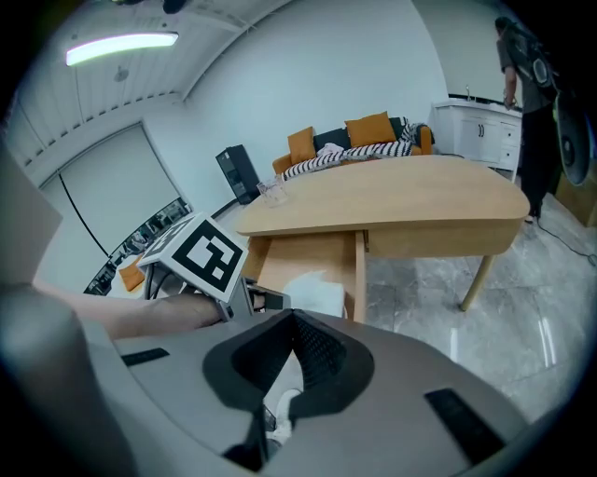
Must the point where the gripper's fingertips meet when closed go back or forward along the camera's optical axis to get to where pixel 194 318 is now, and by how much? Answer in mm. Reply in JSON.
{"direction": "back", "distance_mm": 18}

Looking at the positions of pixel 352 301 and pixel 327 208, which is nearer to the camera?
pixel 352 301

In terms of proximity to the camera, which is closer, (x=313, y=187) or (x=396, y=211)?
(x=396, y=211)

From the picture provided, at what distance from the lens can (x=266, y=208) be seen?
1.636 ft

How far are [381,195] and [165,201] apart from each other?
3217mm

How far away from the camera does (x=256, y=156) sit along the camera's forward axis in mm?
2275

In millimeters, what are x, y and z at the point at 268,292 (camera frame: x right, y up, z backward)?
(-34, -67, -175)

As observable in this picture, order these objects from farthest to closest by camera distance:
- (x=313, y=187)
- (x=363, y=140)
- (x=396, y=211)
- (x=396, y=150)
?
1. (x=363, y=140)
2. (x=396, y=150)
3. (x=313, y=187)
4. (x=396, y=211)

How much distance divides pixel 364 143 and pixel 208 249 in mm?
1855

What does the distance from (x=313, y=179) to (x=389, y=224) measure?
0.444 m

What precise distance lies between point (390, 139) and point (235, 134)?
2437 millimetres

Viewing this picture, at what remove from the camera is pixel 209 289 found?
0.100 meters

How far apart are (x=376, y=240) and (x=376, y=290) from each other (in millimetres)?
389

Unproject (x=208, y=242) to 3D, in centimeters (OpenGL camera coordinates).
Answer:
(-7.7, -0.2, -11.6)

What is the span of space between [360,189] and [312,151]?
166.6 centimetres

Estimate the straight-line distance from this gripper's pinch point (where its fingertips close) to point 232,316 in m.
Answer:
0.050

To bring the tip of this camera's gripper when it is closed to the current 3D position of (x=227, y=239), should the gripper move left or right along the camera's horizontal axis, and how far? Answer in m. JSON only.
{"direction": "left", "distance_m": 0.060}

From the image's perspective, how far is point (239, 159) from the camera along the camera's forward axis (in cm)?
217.6

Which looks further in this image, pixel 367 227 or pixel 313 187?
pixel 313 187

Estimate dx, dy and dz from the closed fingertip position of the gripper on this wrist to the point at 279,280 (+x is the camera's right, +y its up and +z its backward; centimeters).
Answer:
(-3.5, -5.9, -27.8)

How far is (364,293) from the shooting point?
0.714 ft

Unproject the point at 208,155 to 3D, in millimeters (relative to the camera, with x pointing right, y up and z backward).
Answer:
(-1829, 1834, -2465)

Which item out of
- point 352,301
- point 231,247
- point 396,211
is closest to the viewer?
point 231,247

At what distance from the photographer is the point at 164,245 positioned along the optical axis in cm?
8.8

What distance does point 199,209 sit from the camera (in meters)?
2.514

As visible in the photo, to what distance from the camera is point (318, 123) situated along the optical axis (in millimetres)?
1579

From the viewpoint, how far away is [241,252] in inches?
5.64
